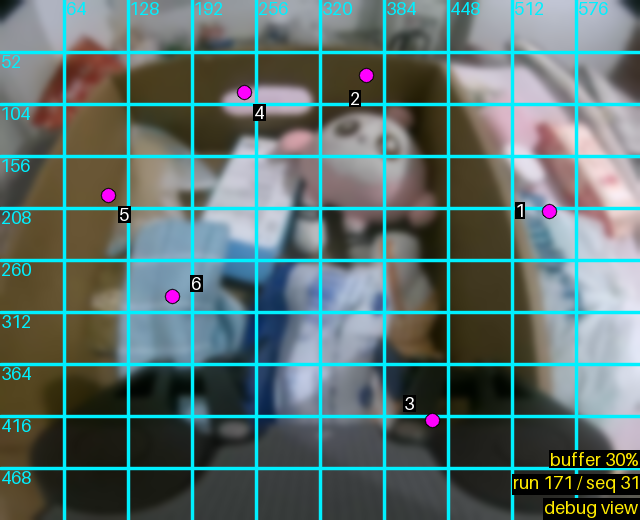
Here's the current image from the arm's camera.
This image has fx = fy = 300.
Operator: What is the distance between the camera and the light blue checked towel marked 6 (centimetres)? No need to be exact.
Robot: 16
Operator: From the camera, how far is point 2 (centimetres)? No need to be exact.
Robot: 19
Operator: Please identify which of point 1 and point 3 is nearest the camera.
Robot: point 3
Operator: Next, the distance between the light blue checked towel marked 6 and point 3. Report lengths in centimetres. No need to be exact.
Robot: 15
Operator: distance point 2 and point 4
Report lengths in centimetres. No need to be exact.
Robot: 10
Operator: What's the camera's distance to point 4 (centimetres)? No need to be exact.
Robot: 21
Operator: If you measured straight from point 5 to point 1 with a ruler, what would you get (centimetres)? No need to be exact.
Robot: 34
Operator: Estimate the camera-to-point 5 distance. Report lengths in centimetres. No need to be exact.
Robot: 20
